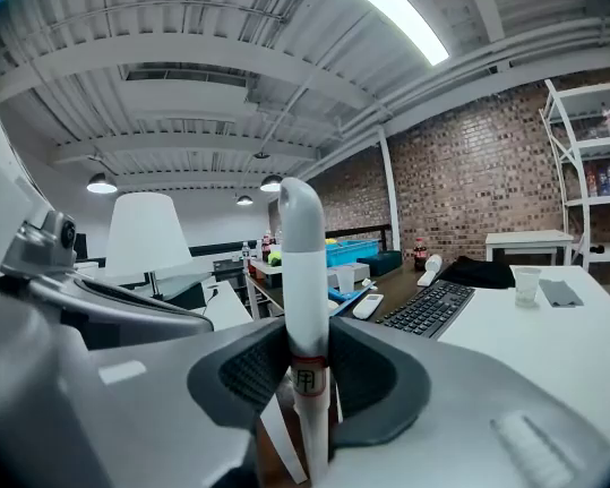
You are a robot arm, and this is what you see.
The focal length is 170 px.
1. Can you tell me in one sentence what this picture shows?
A gripper holds a white pen-like object upright in a room with cluttered tables, a keyboard, a blue basket, bottles and hanging lamps.
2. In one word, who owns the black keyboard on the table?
Unknown
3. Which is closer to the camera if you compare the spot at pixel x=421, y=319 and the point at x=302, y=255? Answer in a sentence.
The point at x=302, y=255 is nearer.
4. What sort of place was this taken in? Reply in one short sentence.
It is an indoor workspace with a brick wall and an exposed white ceiling.
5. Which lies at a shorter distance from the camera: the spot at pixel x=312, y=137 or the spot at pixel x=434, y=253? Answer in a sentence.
The spot at pixel x=434, y=253 sits closer.
